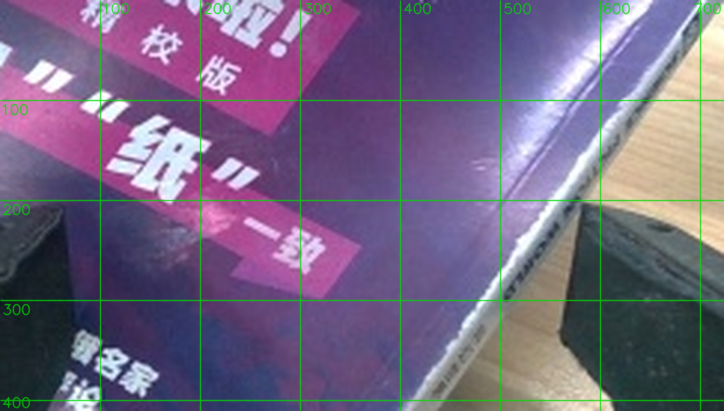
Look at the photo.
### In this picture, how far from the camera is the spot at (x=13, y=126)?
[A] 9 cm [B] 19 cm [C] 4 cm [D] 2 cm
A

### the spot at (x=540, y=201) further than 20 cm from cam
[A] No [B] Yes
A

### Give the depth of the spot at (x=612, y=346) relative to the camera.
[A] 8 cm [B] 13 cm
A

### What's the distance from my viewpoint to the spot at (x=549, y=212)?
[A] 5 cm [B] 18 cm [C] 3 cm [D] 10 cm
D

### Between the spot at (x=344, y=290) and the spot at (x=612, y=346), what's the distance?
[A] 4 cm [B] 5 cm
A

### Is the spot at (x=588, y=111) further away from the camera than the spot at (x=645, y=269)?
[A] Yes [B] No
A

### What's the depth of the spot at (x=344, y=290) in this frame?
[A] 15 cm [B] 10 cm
B

